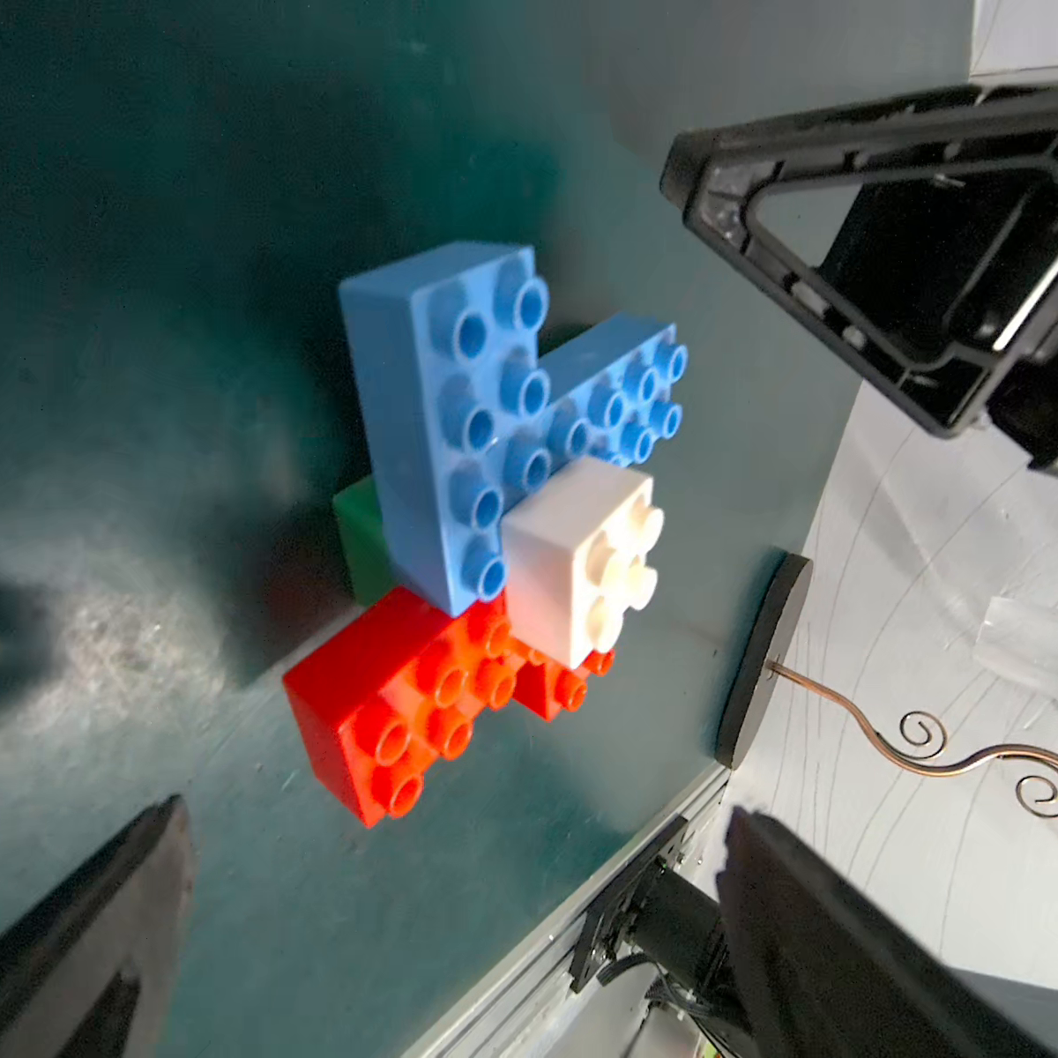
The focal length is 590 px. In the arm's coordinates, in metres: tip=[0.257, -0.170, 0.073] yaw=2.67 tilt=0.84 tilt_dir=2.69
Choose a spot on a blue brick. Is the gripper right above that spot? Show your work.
Blue brick: at (477, 420)
Where the gripper would land: (353, 756)
Error right in the image: about 0.034 m
Error up in the image: about 0.053 m
Image right, in the arm's axes = (cos(yaw), sin(yaw)) = (cos(2.67), sin(2.67)) = (-0.891, 0.454)
Image up, in the arm's axes = (-sin(yaw), cos(yaw)) = (-0.454, -0.891)
Move = error right * image right + error up * image up = 0.034 * (-0.891, 0.454) + 0.053 * (-0.454, -0.891) = (-0.054, -0.032) m
Goal = tip + move = (0.257, -0.170) + (-0.054, -0.032) = (0.203, -0.202) m
Distance to move = sqrt((-0.054)^2 + (-0.032)^2) = 0.063 m
Lined up (within 0.02 m)? 0.063 >= 0.02, so no
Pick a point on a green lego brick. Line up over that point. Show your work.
Green lego brick: at (353, 504)
Where the gripper would land: (353, 756)
Error right in the image: about 0.028 m
Error up in the image: about 0.030 m
Image right, in the arm's axes = (cos(yaw), sin(yaw)) = (cos(2.67), sin(2.67)) = (-0.891, 0.454)
Image up, in the arm's axes = (-sin(yaw), cos(yaw)) = (-0.454, -0.891)
Move = error right * image right + error up * image up = 0.028 * (-0.891, 0.454) + 0.030 * (-0.454, -0.891) = (-0.039, -0.014) m
Goal = tip + move = (0.257, -0.170) + (-0.039, -0.014) = (0.218, -0.184) m
Distance to move = sqrt((-0.039)^2 + (-0.014)^2) = 0.041 m
Lined up already (within 0.02 m)? 0.041 >= 0.02, so no
